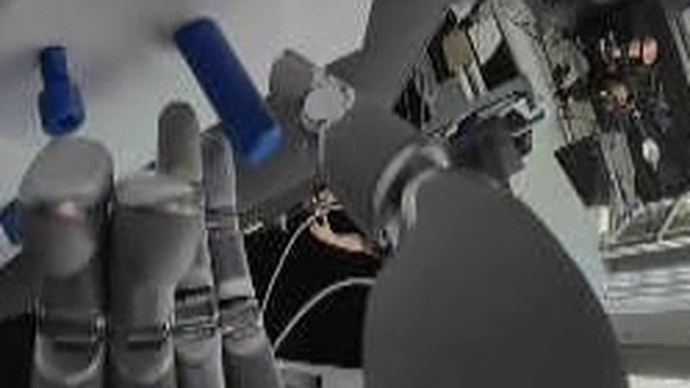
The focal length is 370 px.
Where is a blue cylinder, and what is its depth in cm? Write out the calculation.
Pixel: (242, 112)
Edge pixels: (192, 20), (267, 156)
Span in pixels = √((267 − 192)² + (156 − 20)²) = 155 px
Real span ≈ 4.9 cm
Depth = focal length × real span ÷ span in pixels = 370 × 4.9 ÷ 155 = 11.7 cm
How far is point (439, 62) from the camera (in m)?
1.21
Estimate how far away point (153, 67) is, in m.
0.14
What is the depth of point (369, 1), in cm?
17.8
